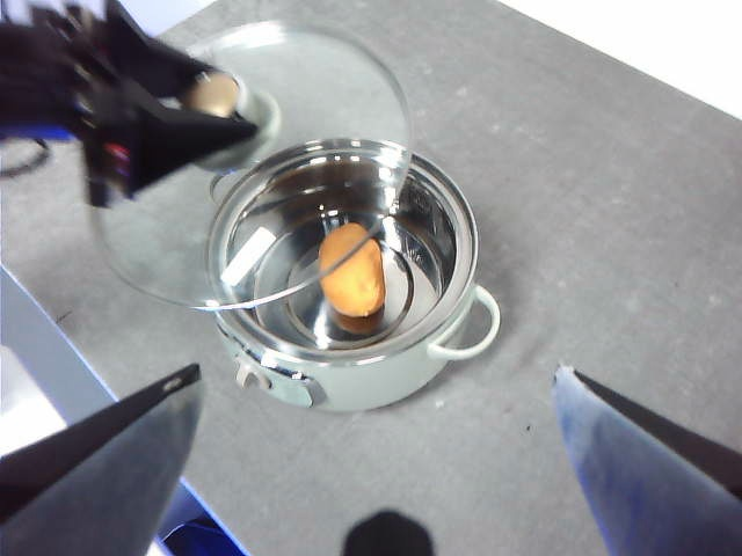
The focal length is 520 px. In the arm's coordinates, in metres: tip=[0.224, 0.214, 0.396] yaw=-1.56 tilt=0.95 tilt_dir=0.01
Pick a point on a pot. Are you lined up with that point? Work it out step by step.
Pot: pixel (459, 207)
Going straight down, the gripper lands at: (367, 547)
Error right in the image ~ 0.075 m
Error up in the image ~ 0.258 m
Image right, in the arm's axes = (cos(yaw), sin(yaw)) = (cos(-1.56), sin(-1.56)) = (0.011, -1.000)
Image up, in the arm's axes = (-sin(yaw), cos(yaw)) = (1.000, 0.011)
Move = error right * image right + error up * image up = 0.075 * (0.011, -1.000) + 0.258 * (1.000, 0.011) = (0.259, -0.072) m
Goal = tip + move = (0.224, 0.214) + (0.259, -0.072) = (0.483, 0.142) m
Distance to move = sqrt(0.259**2 + (-0.072)**2) = 0.269 m
Lined up (within 0.02 m)? 0.269 >= 0.02, so no
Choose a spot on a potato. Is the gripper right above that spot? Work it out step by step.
Potato: pixel (350, 269)
Going straight down, the gripper lands at: (367, 547)
Error right in the image ~ -0.022 m
Error up in the image ~ 0.211 m
Image right, in the arm's axes = (cos(yaw), sin(yaw)) = (cos(-1.56), sin(-1.56)) = (0.011, -1.000)
Image up, in the arm's axes = (-sin(yaw), cos(yaw)) = (1.000, 0.011)
Move = error right * image right + error up * image up = -0.022 * (0.011, -1.000) + 0.211 * (1.000, 0.011) = (0.211, 0.024) m
Goal = tip + move = (0.224, 0.214) + (0.211, 0.024) = (0.435, 0.238) m
Distance to move = sqrt(0.211**2 + 0.024**2) = 0.212 m
Lined up (within 0.02 m)? 0.212 >= 0.02, so no
